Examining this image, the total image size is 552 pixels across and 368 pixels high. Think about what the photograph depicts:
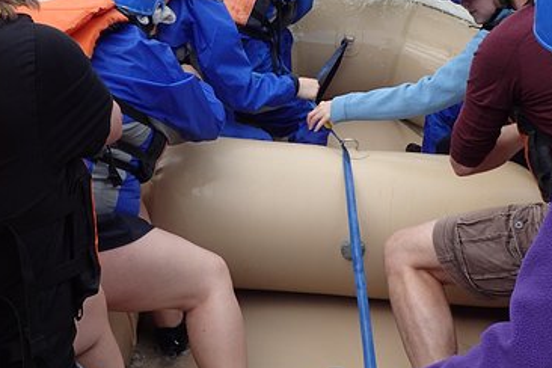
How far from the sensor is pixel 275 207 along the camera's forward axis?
8.56ft

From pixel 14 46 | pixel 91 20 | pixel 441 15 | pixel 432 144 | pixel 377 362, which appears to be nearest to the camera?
pixel 14 46

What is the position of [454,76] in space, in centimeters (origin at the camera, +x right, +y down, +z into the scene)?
(65, -39, 263)

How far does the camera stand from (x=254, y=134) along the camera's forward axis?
3.30 metres

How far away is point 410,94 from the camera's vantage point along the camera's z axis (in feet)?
8.89

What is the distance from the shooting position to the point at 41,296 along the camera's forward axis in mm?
1278

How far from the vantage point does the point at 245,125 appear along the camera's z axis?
10.9 feet

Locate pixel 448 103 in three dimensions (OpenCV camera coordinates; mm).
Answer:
(642, -301, 2714)

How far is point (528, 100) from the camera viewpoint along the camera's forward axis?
204 cm

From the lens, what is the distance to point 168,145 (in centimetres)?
252

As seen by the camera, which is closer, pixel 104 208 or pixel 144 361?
pixel 104 208

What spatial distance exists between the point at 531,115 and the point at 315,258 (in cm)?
92

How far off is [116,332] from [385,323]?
961 mm

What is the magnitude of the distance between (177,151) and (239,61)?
54 cm

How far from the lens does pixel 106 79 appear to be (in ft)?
7.04

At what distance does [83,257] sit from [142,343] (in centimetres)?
129

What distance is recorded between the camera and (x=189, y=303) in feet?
7.26

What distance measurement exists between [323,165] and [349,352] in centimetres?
66

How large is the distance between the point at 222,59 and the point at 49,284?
1809 millimetres

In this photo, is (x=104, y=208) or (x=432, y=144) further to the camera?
(x=432, y=144)

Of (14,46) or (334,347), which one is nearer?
(14,46)

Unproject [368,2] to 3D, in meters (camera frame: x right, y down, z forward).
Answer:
(0.63, -1.24, 4.92)

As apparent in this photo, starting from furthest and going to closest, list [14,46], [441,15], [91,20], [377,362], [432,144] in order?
[441,15] → [432,144] → [377,362] → [91,20] → [14,46]
